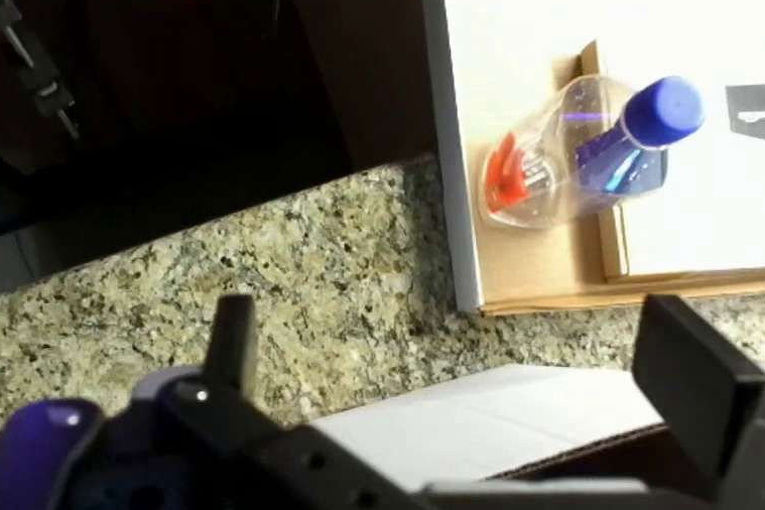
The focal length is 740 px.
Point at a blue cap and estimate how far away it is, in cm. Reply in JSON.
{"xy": [665, 109], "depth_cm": 33.3}
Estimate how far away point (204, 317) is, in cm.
48.2
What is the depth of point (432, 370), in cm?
49.6
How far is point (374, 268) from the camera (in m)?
0.498
